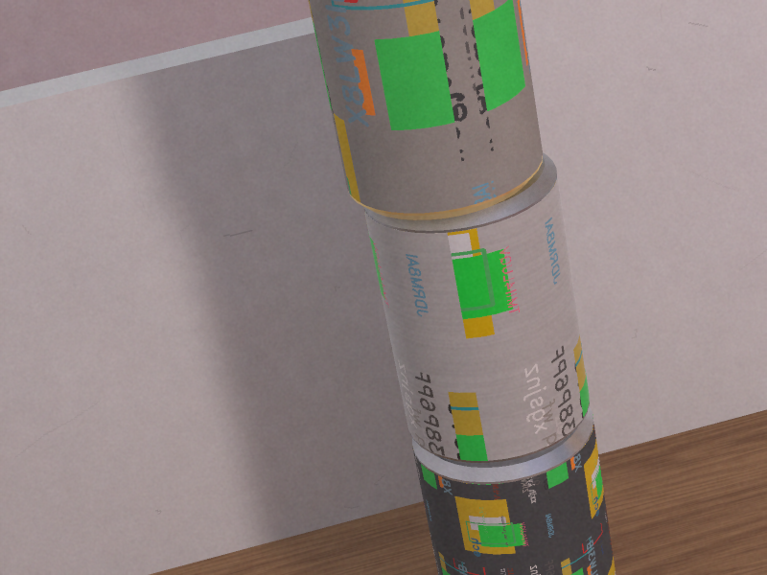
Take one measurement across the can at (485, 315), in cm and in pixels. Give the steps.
True size ≈ 7.2 cm
Endpoints: (389, 335), (574, 298)
Size in pixels = √((574 - 389)² + (335 - 298)²) = 189 px
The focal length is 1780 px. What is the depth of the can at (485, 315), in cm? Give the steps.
Distance from the camera = focal length × true size / size in pixels = 1780 × 7.2 / 189 = 67.8 cm
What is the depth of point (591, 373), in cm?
85.7
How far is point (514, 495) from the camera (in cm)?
69.3
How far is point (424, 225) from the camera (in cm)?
64.3
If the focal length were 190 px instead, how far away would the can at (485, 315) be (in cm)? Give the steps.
Distance from the camera = focal length × true size / size in pixels = 190 × 7.2 / 189 = 7.2 cm
